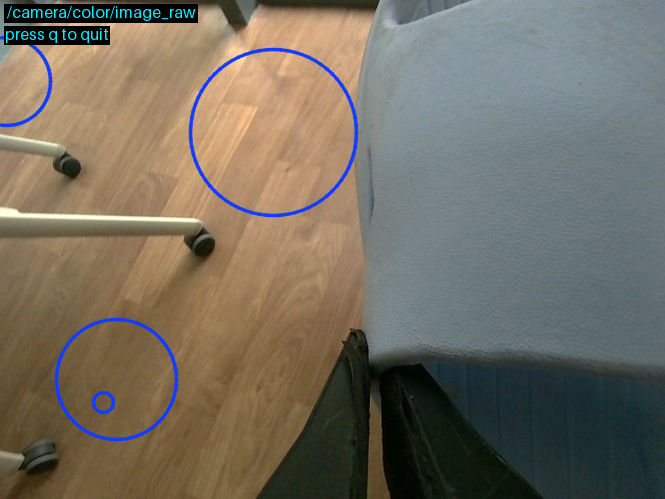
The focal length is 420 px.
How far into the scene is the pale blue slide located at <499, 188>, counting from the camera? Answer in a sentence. The distance between the lens and the pale blue slide located at <499, 188> is 2.7 inches.
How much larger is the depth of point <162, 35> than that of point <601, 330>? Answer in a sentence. How much farther point <162, 35> is than point <601, 330> from the camera: 41.3 inches.
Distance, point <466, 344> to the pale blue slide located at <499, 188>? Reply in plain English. Straight-line distance, point <466, 344> to the pale blue slide located at <499, 188>: 1.0 inches.
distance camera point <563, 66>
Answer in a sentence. From where the picture was taken, point <563, 66> is about 3.0 inches away.
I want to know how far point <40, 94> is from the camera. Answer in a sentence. The distance from the camera to point <40, 94> is 44.8 inches.
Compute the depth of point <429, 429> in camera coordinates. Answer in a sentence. Relative to the camera, point <429, 429> sits at a depth of 2.6 inches.
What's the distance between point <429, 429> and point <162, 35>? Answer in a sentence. A straight line from point <429, 429> to point <162, 35> would be 51.3 inches long.
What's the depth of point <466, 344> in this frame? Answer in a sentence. The range from the camera to point <466, 344> is 2.6 inches.
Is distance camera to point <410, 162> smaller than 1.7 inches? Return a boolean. false
